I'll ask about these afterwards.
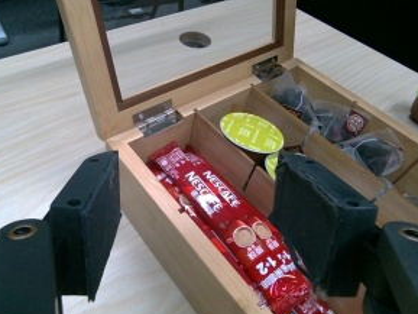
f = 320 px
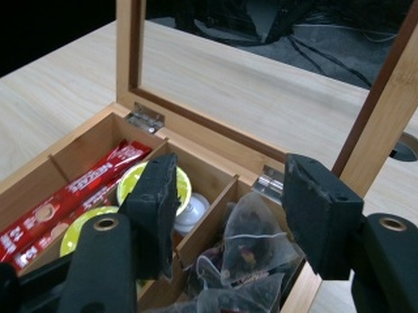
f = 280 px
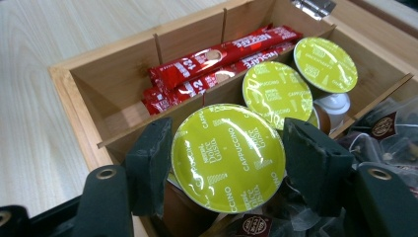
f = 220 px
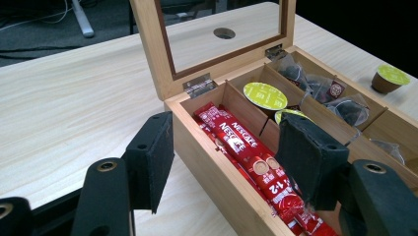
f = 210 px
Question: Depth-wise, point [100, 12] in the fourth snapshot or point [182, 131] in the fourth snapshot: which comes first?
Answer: point [182, 131] in the fourth snapshot

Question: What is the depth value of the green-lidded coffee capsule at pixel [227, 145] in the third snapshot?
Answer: 8.5cm

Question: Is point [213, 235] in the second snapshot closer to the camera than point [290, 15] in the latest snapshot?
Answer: yes

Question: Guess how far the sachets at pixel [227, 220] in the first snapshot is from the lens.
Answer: 21.9cm

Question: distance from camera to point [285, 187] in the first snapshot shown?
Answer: 10.0cm

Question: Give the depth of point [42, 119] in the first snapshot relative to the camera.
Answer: 32.6cm

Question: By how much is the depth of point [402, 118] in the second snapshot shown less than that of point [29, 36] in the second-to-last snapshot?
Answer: 12.6cm

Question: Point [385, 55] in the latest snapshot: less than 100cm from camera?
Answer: yes

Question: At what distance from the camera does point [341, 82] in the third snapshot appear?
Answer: 15.8cm

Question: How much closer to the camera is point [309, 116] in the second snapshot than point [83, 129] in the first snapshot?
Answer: 12.4cm

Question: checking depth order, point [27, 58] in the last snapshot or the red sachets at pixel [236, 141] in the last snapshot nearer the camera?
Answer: the red sachets at pixel [236, 141] in the last snapshot

